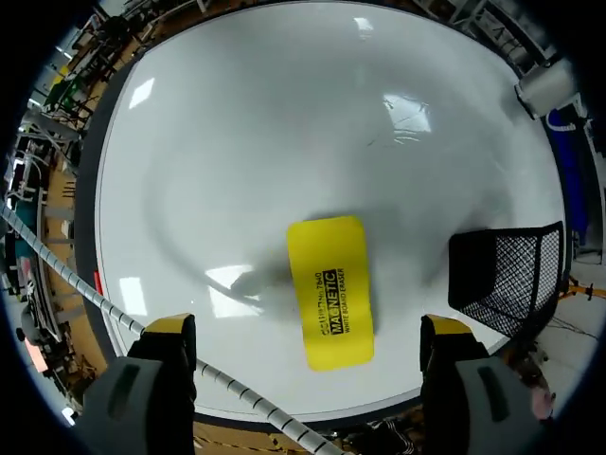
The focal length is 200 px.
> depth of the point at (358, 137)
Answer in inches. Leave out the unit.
5.9
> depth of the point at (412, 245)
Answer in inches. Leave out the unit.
5.8
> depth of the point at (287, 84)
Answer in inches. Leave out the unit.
5.9
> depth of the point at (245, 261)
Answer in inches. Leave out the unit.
5.9
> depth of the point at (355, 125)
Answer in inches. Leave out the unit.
5.9
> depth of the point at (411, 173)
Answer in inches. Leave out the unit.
5.9
